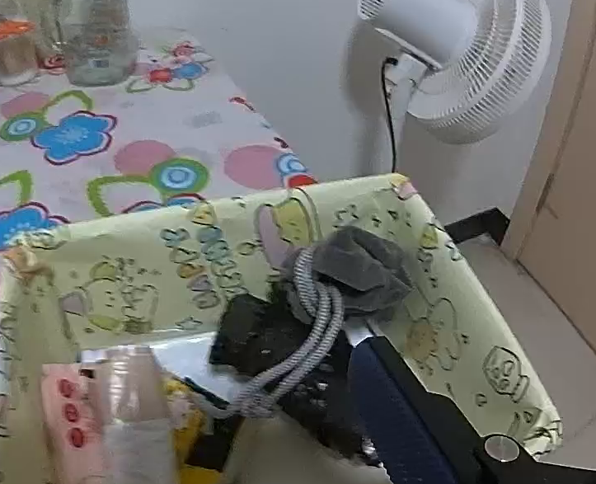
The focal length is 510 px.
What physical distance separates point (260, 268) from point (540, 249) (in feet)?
4.117

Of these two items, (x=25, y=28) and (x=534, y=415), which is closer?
(x=534, y=415)

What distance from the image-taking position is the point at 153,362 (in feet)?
0.685

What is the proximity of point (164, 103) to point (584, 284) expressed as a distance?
1159 mm

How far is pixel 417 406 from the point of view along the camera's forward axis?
91 millimetres

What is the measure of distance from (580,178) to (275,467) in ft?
3.826

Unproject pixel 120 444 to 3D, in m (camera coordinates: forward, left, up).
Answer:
(0.187, 0.068, -0.084)

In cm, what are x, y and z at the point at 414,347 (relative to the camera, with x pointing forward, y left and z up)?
(24.4, -5.9, -5.2)

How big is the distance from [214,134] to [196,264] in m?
0.240

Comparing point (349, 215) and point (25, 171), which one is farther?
point (25, 171)

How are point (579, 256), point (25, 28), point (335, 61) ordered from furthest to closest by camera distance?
point (579, 256) → point (335, 61) → point (25, 28)

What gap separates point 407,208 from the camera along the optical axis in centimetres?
24.6

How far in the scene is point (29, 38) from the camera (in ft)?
1.640

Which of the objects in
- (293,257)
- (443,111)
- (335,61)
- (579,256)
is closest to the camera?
(293,257)

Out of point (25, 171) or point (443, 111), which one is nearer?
point (25, 171)

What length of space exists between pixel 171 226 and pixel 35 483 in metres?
0.125

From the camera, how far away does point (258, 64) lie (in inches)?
29.84

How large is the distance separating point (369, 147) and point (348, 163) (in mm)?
54

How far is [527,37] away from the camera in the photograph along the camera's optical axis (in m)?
0.581

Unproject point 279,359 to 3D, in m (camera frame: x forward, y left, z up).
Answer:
(0.212, 0.006, -0.049)

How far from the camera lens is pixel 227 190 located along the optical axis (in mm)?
394

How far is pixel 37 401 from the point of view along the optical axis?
0.176 meters

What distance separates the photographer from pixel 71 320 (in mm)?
240
